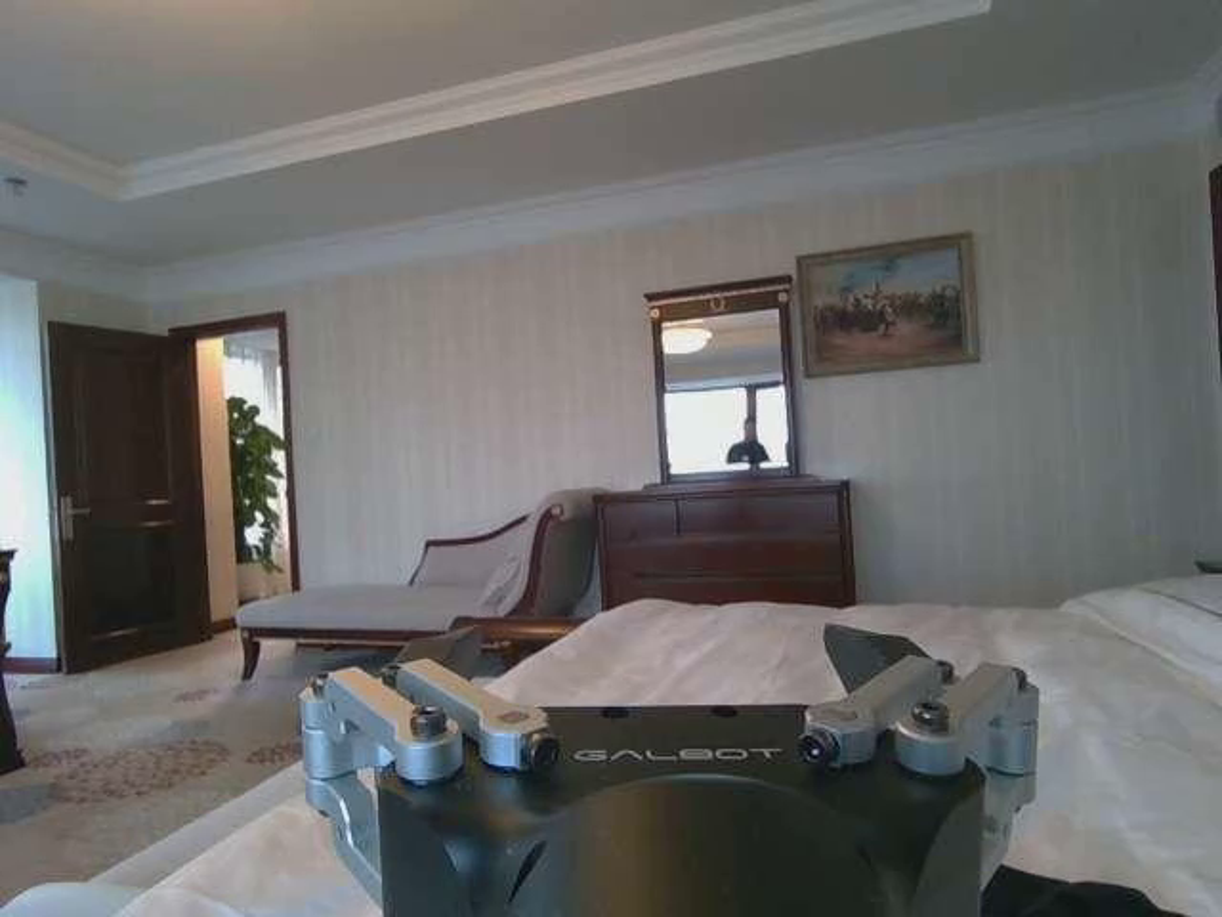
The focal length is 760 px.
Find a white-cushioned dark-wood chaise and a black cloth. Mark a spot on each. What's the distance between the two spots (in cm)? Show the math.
White-cushioned dark-wood chaise: at (527, 568), depth: about 333.1 cm
Black cloth: at (749, 449), depth: about 371.9 cm
Offset in the image plane: about 117.3 cm
Depth offset = 371.9 - 333.1 = 38.8 cm
Total distance = sqrt(offset in the image plane^2 + depth offset^2) = sqrt(117.3^2 + 38.8^2) = 123.6 cm
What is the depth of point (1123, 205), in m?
3.261
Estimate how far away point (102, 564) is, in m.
4.247
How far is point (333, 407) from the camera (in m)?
4.423
